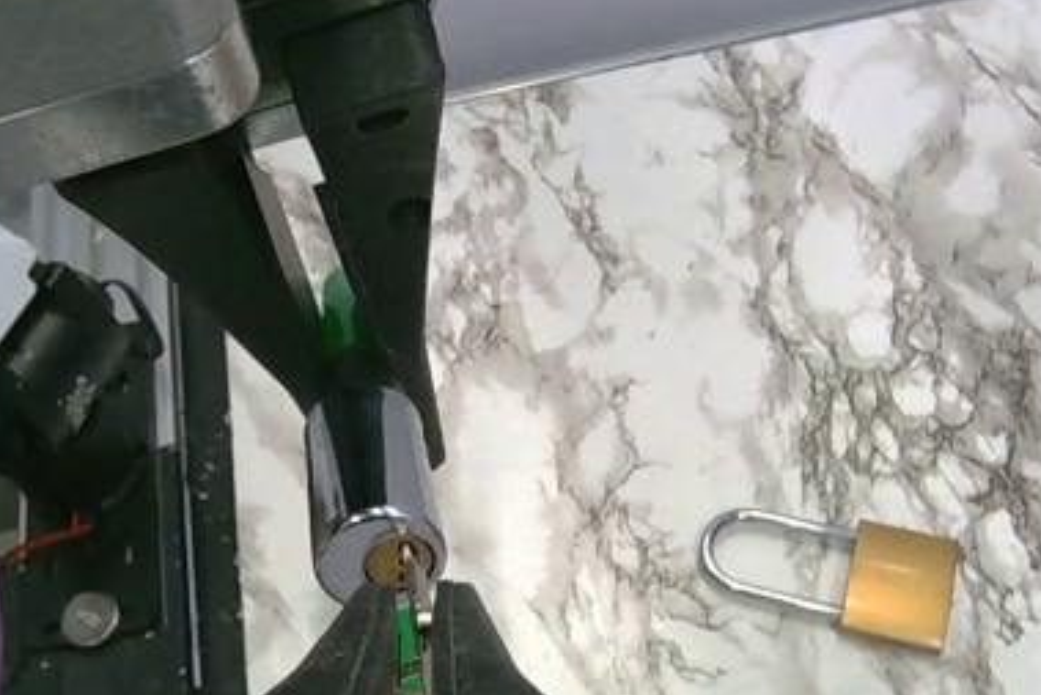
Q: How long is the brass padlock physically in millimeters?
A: 115
